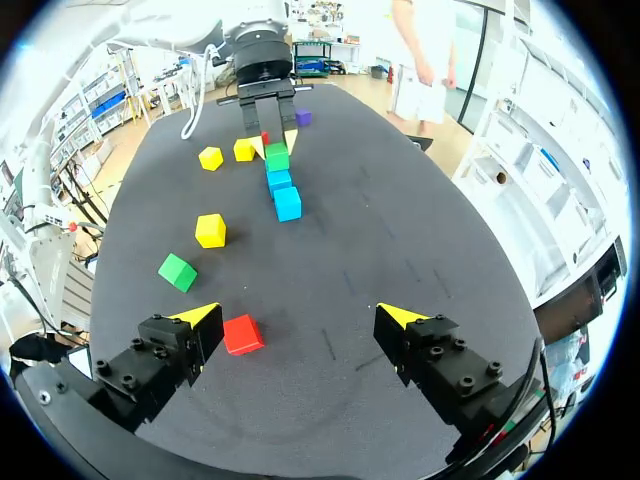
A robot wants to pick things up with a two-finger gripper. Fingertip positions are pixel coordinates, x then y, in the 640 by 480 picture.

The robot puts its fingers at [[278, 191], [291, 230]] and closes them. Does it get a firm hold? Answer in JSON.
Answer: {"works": false, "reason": "blocked"}

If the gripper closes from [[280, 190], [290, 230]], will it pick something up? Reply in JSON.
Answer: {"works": false, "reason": "blocked"}

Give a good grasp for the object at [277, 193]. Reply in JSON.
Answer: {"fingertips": [[269, 212], [306, 205]]}

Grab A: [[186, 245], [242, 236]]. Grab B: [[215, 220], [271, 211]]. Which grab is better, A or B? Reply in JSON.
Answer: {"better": "A", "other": "finger_hits_object"}

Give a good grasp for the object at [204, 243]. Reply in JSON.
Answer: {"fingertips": [[199, 261], [231, 214]]}

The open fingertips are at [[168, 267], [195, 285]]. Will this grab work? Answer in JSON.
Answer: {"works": true}

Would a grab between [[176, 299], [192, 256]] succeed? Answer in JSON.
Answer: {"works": true}

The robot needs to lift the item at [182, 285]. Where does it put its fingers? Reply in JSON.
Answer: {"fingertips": [[176, 294], [186, 259]]}

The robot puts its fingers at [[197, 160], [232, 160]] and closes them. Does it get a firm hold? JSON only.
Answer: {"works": true}

